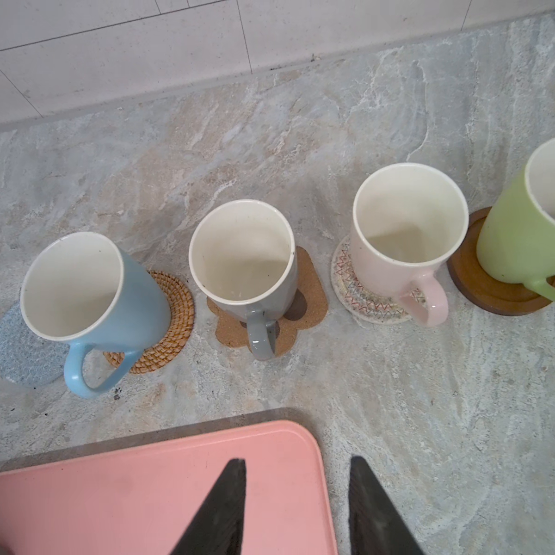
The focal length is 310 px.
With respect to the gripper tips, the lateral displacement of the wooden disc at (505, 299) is 20.4 cm right.
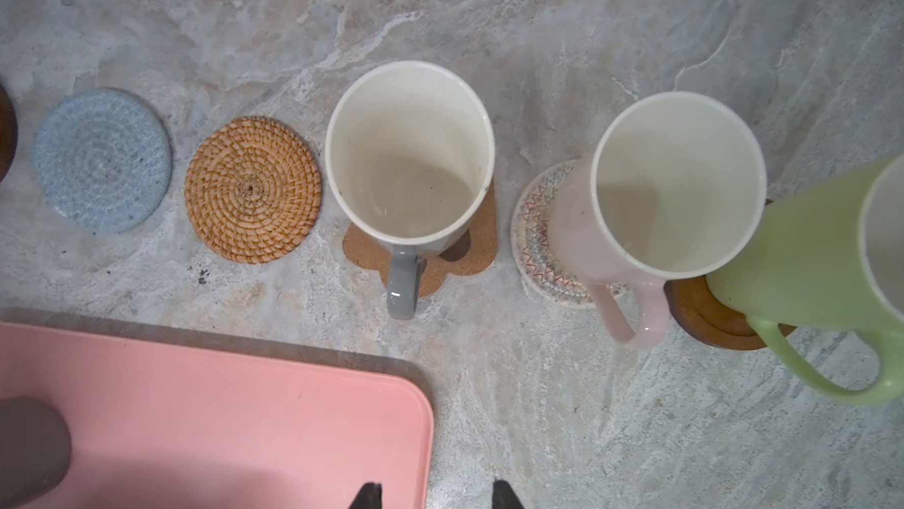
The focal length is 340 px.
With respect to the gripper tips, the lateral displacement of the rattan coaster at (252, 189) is 14.6 cm left.
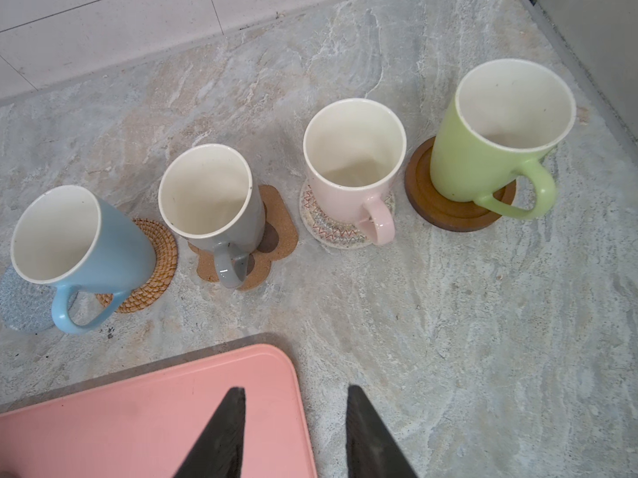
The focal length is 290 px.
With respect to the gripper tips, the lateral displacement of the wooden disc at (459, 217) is 17.4 cm right.
